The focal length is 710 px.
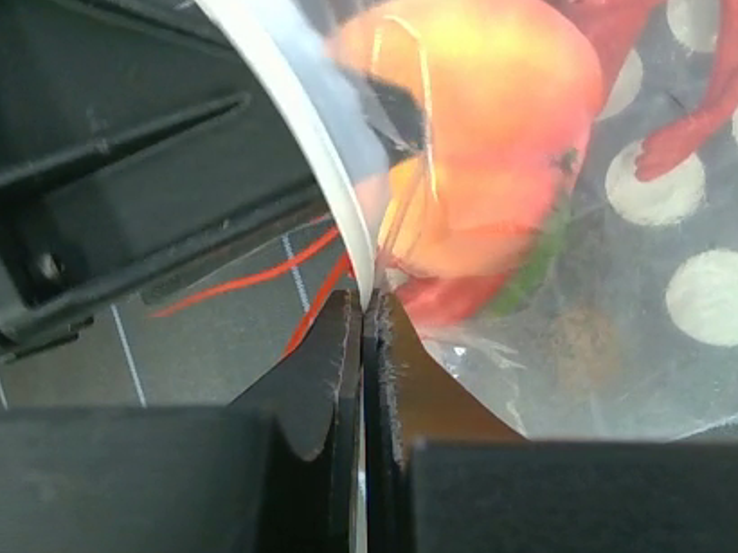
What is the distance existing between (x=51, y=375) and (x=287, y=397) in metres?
0.331

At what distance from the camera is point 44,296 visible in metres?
0.110

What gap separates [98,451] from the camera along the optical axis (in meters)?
0.034

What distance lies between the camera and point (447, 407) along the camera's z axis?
0.089 meters

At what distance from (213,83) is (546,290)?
16.0cm

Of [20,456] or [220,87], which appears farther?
[220,87]

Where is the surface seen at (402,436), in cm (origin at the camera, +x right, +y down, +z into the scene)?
(0.4, 1.7, 7.7)

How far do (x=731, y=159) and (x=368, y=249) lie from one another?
0.144 meters

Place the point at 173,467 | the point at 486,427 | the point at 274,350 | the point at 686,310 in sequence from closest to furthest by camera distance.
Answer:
the point at 173,467 < the point at 486,427 < the point at 686,310 < the point at 274,350

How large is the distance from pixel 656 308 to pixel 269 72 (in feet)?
0.554

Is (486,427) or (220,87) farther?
(220,87)

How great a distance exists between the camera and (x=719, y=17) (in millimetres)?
205

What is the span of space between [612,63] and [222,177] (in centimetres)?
14.2

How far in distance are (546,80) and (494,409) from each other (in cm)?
12.2

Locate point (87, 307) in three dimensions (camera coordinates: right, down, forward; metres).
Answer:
(-0.045, 0.005, 0.113)

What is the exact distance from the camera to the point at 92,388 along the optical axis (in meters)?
0.366

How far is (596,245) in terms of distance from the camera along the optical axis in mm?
242

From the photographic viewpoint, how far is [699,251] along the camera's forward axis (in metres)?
0.228

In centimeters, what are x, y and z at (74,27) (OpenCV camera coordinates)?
(-5.3, -4.5, 12.5)

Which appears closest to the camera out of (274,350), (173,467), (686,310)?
(173,467)

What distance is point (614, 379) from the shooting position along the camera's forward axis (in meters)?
0.248

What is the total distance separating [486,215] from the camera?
21.2 cm

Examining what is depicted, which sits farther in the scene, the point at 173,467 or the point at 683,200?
the point at 683,200
